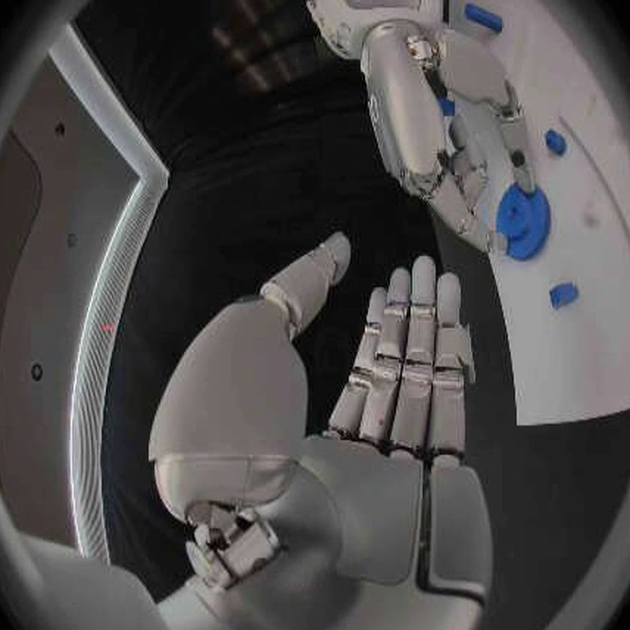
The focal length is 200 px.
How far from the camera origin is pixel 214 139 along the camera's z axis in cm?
134.6

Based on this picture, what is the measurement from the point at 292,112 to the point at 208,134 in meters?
0.739

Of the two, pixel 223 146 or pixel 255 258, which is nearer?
pixel 255 258

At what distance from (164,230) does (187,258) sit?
491mm

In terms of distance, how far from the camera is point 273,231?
87.8 centimetres

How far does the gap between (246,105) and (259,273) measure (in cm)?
128.2

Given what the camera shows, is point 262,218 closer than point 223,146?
Yes

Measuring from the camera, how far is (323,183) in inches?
36.22

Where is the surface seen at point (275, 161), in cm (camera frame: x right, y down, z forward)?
(-23.8, -75.5, 109.0)

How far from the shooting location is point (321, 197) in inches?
34.84

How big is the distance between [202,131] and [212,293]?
1341 millimetres

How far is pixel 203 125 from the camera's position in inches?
49.10

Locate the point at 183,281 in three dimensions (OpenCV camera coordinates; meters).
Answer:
(-0.684, -0.142, 0.914)

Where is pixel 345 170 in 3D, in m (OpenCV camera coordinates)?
(0.151, -0.590, 0.919)

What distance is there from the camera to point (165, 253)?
1.051 meters

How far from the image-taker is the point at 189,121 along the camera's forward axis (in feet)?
3.855

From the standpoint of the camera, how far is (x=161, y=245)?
1105 mm

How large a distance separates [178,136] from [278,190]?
1.244 metres

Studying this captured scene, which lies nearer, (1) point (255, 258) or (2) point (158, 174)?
(1) point (255, 258)

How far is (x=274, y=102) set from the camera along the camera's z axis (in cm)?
121.4

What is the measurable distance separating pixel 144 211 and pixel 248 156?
0.942m
